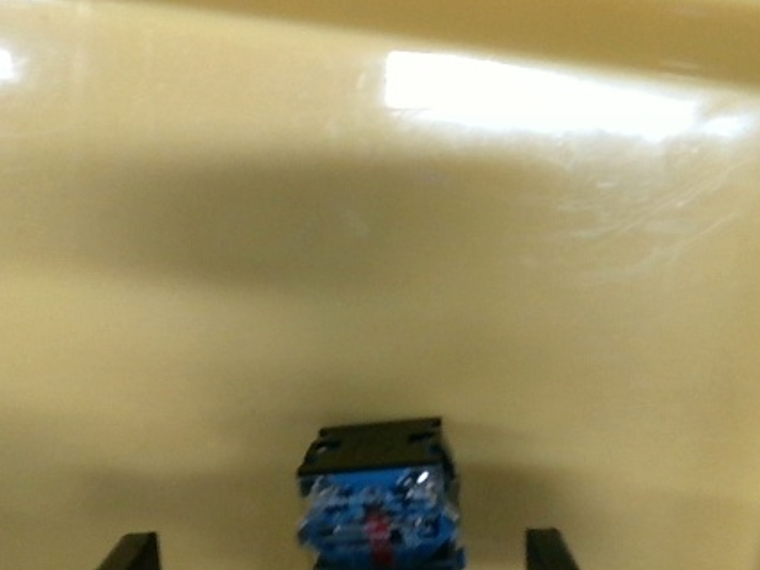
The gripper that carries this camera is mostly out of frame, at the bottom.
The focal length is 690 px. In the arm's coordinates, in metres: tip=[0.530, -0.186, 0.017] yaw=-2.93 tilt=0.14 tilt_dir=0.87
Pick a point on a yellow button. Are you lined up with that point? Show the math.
Yellow button: at (381, 545)
Spot straight below the gripper: (343, 549)
Offset right in the image ≈ 0.010 m
Offset up in the image ≈ 0.007 m
Image right, in the arm's axes = (cos(yaw), sin(yaw)) = (cos(-2.93), sin(-2.93)) = (-0.978, -0.210)
Image up, in the arm's axes = (-sin(yaw), cos(yaw)) = (0.210, -0.978)
Move = offset right × image right + offset up × image up = 0.010 × (-0.978, -0.210) + 0.007 × (0.210, -0.978) = (-0.008, -0.009) m
New position = tip + move = (0.530, -0.186) + (-0.008, -0.009) = (0.522, -0.195) m
Distance to move = √((-0.008)² + (-0.009)²) = 0.012 m
Lined up (within 0.02 m)? 0.012 < 0.02, so yes
